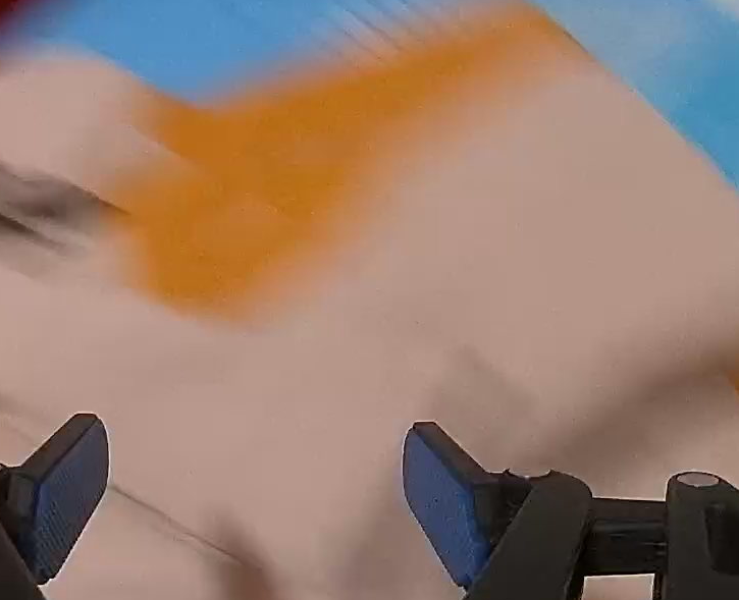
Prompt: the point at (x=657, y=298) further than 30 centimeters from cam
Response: no

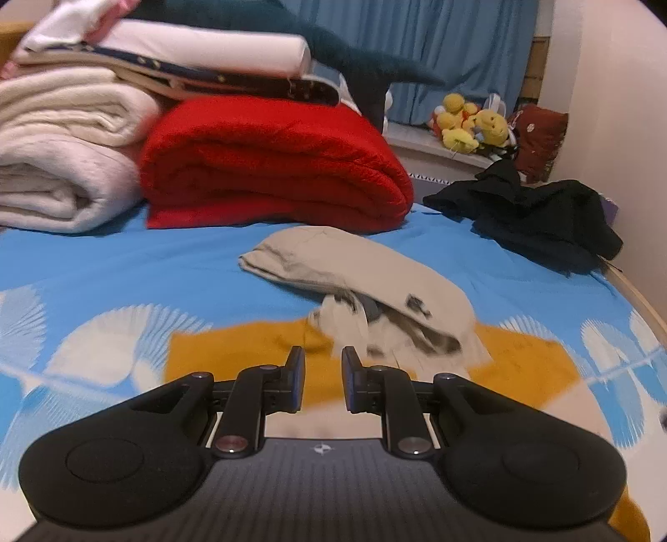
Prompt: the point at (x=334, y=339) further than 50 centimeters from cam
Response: no

